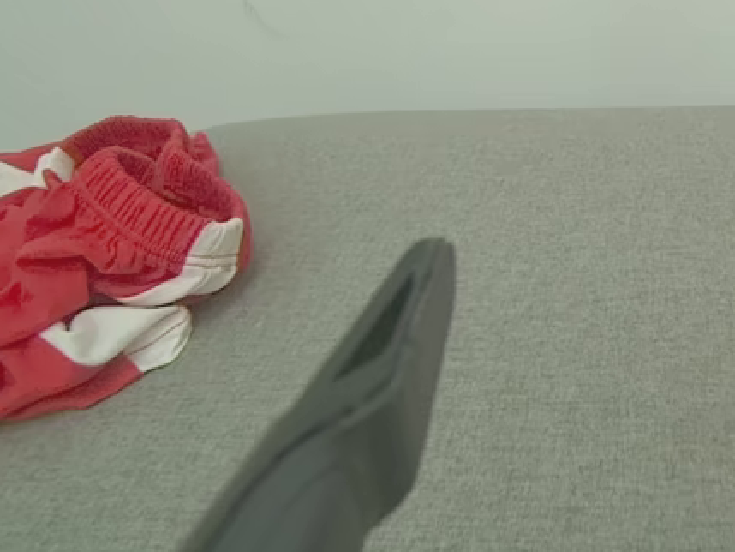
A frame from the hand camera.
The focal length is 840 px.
The range from the camera to point (57, 295) is 31.6 cm.
From the look of it, point (5, 477) is 30.2 cm from the camera.
Point (545, 186) and point (5, 477) are 22.8 cm apart.
